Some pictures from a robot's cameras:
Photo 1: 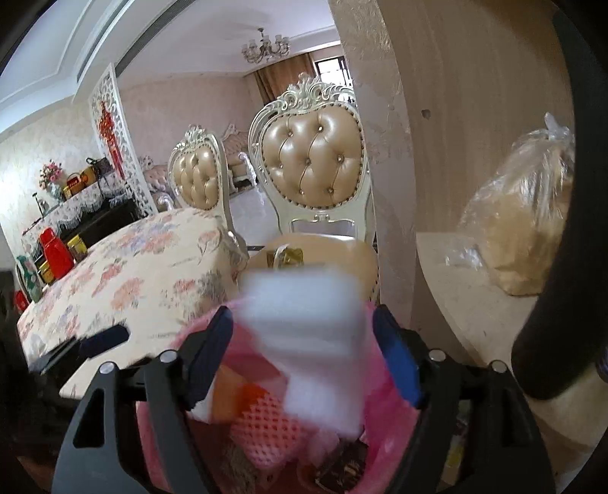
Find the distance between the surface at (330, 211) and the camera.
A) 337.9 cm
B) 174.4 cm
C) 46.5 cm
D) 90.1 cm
D)

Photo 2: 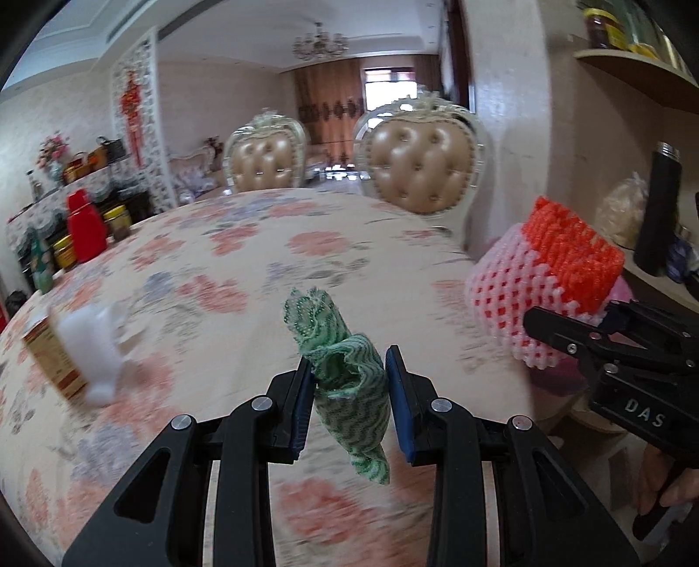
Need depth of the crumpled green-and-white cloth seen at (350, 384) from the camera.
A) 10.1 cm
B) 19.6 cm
A)

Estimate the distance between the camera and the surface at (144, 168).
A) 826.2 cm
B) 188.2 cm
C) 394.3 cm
B)

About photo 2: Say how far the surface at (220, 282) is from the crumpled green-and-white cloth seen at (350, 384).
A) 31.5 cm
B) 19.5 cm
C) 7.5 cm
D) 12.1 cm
A)

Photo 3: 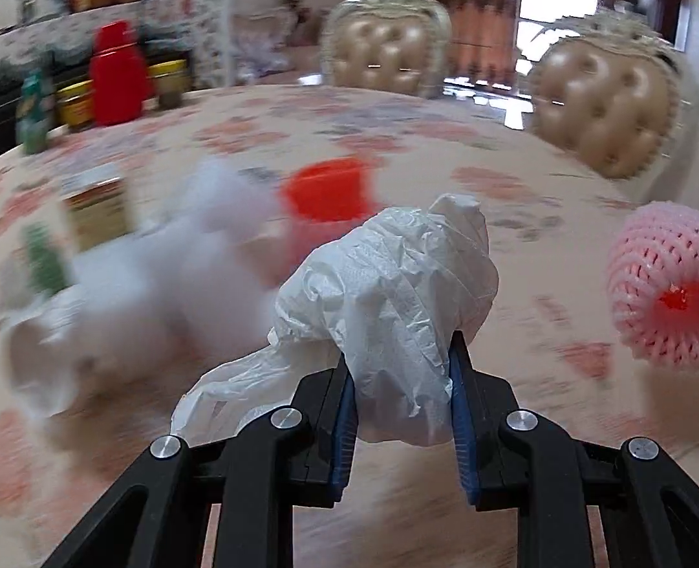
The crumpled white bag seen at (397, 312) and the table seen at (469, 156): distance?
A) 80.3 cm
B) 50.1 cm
B)

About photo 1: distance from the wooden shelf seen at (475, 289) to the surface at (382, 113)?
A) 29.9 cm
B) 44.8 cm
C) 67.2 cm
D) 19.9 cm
D)

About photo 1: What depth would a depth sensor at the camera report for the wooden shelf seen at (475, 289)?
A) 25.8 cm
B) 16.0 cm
B)

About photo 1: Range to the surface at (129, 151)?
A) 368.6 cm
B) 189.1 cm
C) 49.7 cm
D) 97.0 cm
B)

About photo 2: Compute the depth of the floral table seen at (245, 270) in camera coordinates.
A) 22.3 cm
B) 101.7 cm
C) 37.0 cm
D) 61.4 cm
C)

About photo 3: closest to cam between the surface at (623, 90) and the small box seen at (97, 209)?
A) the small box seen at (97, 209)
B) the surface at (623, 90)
A)

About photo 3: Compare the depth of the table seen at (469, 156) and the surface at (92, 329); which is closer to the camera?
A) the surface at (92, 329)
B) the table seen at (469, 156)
A)

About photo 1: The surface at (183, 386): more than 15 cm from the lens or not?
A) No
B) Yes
A)

